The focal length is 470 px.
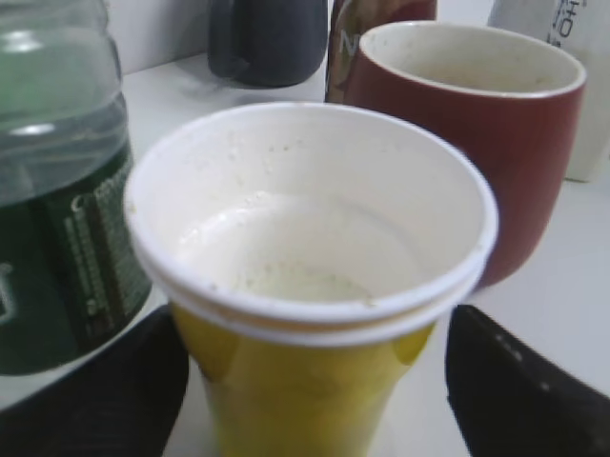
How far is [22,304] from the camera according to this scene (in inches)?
4.13

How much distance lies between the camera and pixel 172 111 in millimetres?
304

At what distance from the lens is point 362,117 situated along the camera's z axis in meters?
0.110

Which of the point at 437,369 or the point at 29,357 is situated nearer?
the point at 29,357

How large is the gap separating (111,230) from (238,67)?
0.774 ft

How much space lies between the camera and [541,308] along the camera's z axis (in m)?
0.180

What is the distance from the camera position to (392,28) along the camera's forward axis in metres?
0.197

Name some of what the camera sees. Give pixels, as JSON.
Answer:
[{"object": "yellow cup", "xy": [311, 286]}]

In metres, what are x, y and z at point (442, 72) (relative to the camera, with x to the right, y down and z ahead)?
(0.062, -0.063, 0.212)

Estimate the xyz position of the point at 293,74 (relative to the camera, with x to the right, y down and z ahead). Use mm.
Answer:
(-9, -100, 340)

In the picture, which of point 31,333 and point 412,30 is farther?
point 412,30

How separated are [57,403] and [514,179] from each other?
5.72 inches

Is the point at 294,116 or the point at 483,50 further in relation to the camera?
the point at 483,50

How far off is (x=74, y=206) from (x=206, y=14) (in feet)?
1.092

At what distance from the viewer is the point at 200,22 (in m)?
0.388

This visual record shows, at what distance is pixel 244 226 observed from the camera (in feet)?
0.378

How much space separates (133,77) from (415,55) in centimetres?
22.5

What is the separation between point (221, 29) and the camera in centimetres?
30.2
